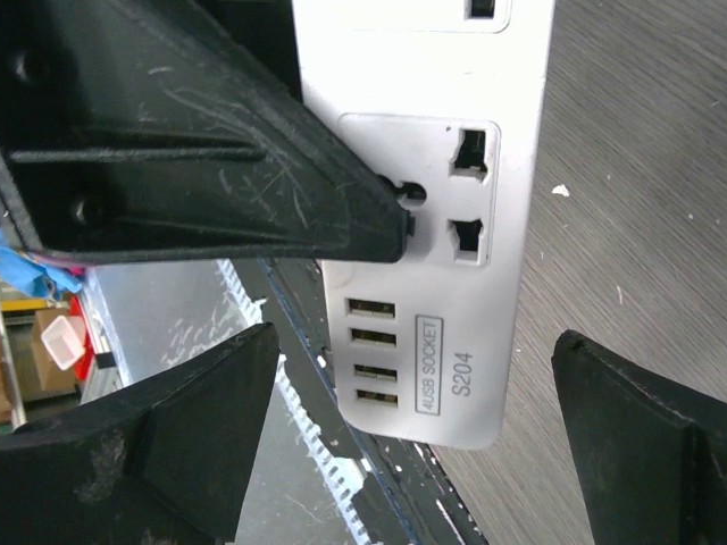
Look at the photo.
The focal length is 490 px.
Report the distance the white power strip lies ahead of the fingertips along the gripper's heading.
8 mm
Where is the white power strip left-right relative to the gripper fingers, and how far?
right: 3 mm
